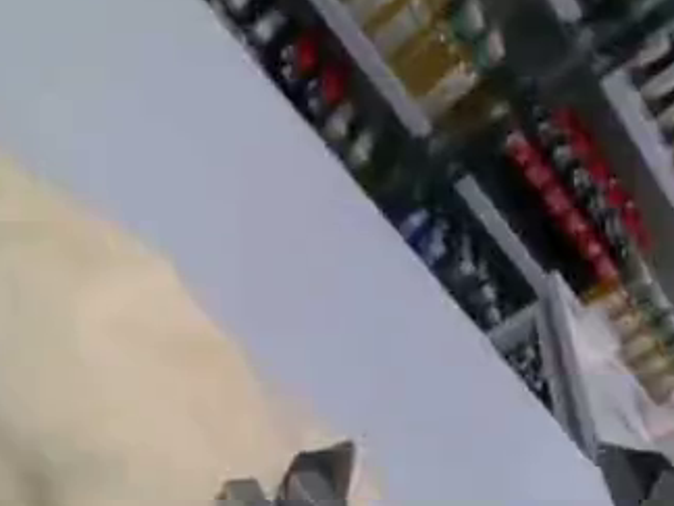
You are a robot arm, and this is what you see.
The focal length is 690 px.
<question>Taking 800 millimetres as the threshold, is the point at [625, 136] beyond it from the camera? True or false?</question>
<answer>True</answer>
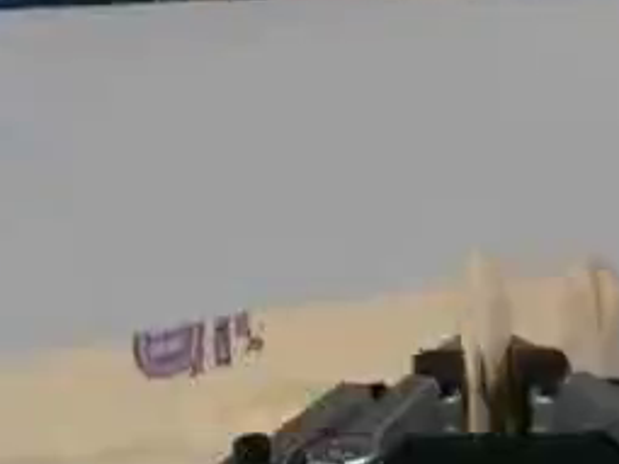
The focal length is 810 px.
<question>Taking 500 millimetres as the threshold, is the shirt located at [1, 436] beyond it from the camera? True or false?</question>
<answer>False</answer>
